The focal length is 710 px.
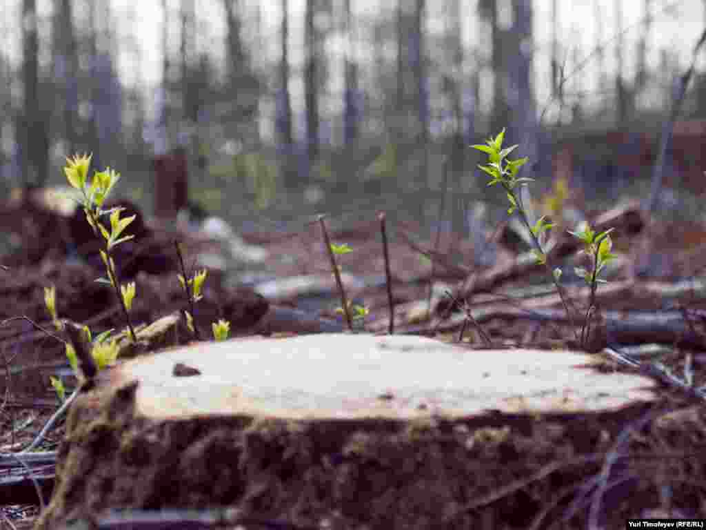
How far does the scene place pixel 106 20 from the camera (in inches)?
1176

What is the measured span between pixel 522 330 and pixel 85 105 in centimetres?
2740

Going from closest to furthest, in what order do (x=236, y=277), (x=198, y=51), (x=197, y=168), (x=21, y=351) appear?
(x=21, y=351)
(x=236, y=277)
(x=197, y=168)
(x=198, y=51)

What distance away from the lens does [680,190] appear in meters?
13.7

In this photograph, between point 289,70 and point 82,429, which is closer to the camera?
point 82,429

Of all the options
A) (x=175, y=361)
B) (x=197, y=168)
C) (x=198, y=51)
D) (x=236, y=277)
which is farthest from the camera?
(x=198, y=51)

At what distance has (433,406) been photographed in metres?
1.40

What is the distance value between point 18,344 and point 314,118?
20.8 m

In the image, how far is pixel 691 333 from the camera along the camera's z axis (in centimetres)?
310

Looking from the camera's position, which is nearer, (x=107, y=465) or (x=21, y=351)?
(x=107, y=465)

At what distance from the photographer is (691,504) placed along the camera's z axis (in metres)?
1.38

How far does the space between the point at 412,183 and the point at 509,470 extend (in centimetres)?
1530

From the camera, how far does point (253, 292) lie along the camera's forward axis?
12.8 feet

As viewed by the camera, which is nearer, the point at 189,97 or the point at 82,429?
the point at 82,429

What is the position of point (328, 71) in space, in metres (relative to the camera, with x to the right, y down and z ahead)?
(-1.06, -8.34, 30.81)

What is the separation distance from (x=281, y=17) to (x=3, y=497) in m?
21.5

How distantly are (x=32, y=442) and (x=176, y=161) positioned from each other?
25.7 feet

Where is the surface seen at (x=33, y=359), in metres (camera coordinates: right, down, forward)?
(-1.49, 0.44, 3.32)

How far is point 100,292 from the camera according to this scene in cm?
454

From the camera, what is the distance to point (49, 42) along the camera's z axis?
2734 centimetres

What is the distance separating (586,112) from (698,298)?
22061 millimetres

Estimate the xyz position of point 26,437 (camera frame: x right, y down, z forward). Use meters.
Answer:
(-1.12, 0.59, 2.45)

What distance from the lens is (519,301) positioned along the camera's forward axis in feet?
12.8
